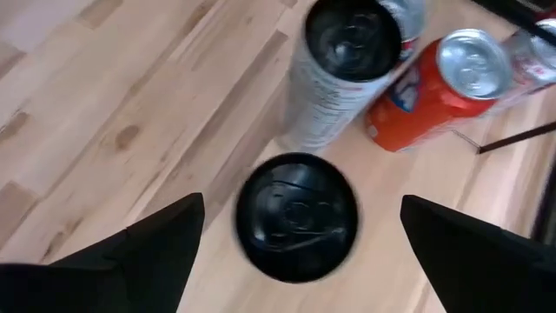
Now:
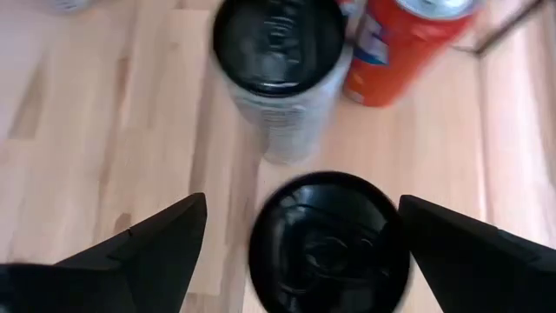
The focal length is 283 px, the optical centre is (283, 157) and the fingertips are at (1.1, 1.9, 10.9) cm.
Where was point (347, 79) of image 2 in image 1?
[373, 110]
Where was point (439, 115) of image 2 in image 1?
[428, 180]
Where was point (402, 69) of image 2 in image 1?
[420, 122]
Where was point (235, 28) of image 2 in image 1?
[326, 17]
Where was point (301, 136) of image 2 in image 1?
[323, 124]
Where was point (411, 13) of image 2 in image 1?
[445, 82]
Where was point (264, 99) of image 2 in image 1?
[320, 70]
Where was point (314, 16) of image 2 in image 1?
[381, 39]
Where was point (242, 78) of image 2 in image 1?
[313, 49]
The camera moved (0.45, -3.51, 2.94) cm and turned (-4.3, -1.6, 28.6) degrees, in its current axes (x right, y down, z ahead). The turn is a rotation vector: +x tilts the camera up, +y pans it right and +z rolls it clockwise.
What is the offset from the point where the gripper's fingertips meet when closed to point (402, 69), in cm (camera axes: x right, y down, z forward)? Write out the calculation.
In image 1: (420, 122)
Lens distortion: small
With the camera's turn undone = (420, 122) rotated by (4.3, 1.6, -28.6) degrees = (392, 35)
Shift in y = 35 - 69 = -34 px
Pixels from centre = 35 - 157 = -122 px
Depth = (focal length × move down - pixels from centre × move ahead) / shift = (283 × (-3.51) - (-122) × 2.94) / (-34) = (-993.33 - (-358.68)) / (-34) = -634.65 / (-34) = 18.7 cm
Right of the camera = (x - centre x) × depth / focal length = (402 - 283) × 18.7 / 283 = 7.9 cm
Down from the camera = (y - centre y) × depth / focal length = (69 - 157) × 18.7 / 283 = -5.8 cm
Offset = (right, down, depth) - fingertips = (7.9, -5.8, 18.7) - (1.1, 1.9, 10.9) = (6.8, -7.7, 7.8) cm
Between the fingers? no
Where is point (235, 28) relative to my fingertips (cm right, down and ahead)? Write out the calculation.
In image 1: (326, 17)
Lens distortion: small
With the camera's turn undone = (326, 17) rotated by (4.3, 1.6, -28.6) degrees = (255, -16)
Shift in y = -16 - 28 = -44 px
Pixels from centre = -16 - 157 = -173 px
Depth = (focal length × move down - pixels from centre × move ahead) / shift = (283 × (-3.51) - (-173) × 2.94) / (-44) = (-993.33 - (-508.62)) / (-44) = -484.71 / (-44) = 11.0 cm
Right of the camera = (x - centre x) × depth / focal length = (235 - 283) × 11.0 / 283 = -1.9 cm
Down from the camera = (y - centre y) × depth / focal length = (28 - 157) × 11.0 / 283 = -5.0 cm
Offset = (right, down, depth) - fingertips = (-1.9, -5.0, 11.0) - (1.1, 1.9, 10.9) = (-3.0, -6.9, 0.1) cm
Between the fingers? no
